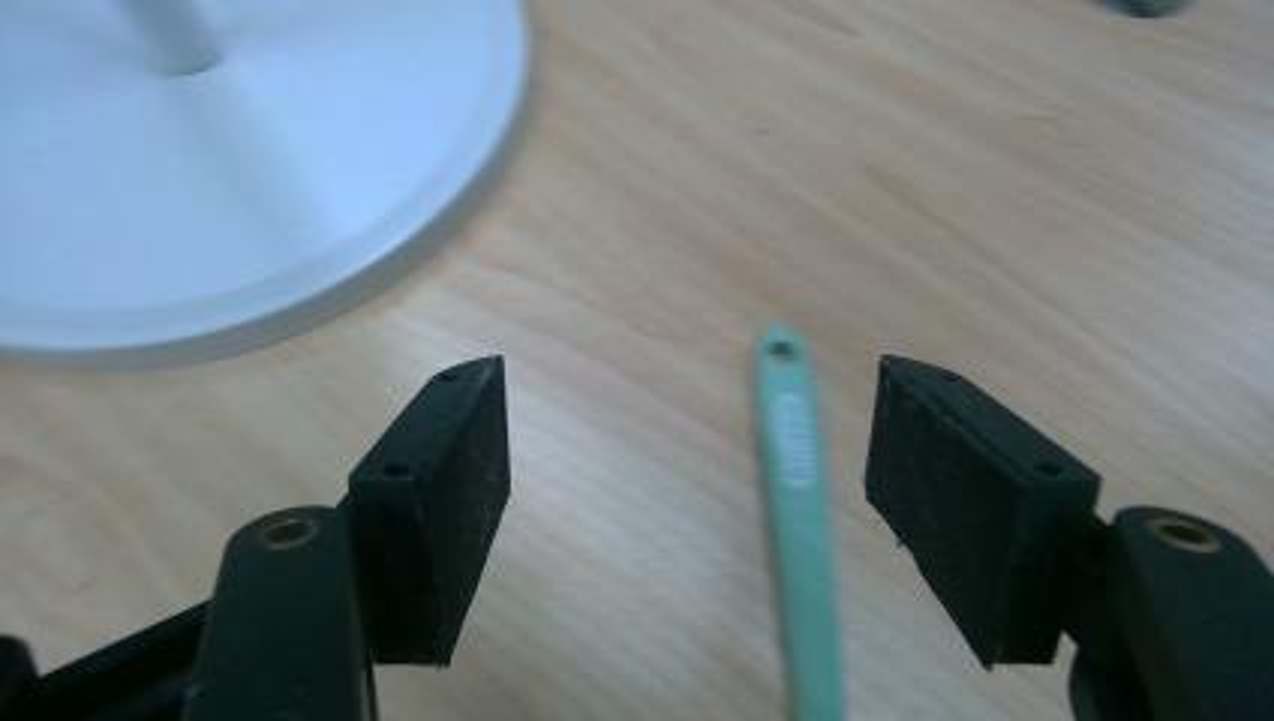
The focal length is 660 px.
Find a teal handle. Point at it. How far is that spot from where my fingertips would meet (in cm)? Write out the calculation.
Where the fingertips would meet: at (687, 398), depth ≈ 11.2 cm
Teal handle: at (785, 368), depth ≈ 17.1 cm
Ahead = object depth − fingertip depth = 17.1 − 11.2 = 5.9 cm
Right of the fingertips ≈ 3.0 cm
Down from the fingertips ≈ -0.4 cm
Total distance = √(ahead² + right² + down²) = √(5.9² + 3.0² + (-0.4)²) = 6.6 cm
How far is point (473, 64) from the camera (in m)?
0.207
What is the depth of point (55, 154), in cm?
18.6
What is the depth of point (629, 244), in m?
0.191
